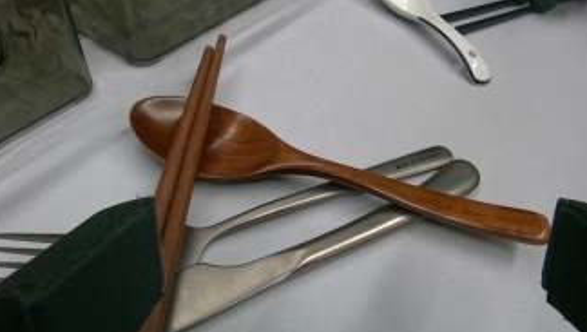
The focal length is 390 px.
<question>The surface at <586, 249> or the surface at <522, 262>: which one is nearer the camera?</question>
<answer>The surface at <586, 249> is nearer the lens.</answer>
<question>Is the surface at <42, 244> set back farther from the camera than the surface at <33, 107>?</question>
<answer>No</answer>
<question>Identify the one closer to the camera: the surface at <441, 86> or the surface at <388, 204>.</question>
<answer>The surface at <388, 204>, by the look of it.</answer>
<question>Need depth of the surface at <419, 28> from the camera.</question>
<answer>About 29.4 cm.</answer>
